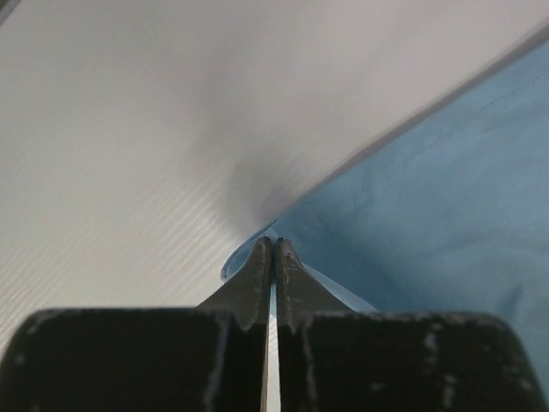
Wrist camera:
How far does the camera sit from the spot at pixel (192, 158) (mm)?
Roughly 187 mm.

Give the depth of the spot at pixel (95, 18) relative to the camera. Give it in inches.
Roughly 6.6 in.

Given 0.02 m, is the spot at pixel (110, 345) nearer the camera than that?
Nope.

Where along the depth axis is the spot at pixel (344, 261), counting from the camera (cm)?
Roughly 21.8 cm.

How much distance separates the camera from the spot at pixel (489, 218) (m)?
Roughly 0.206 m.

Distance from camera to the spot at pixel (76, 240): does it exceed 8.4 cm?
Yep.

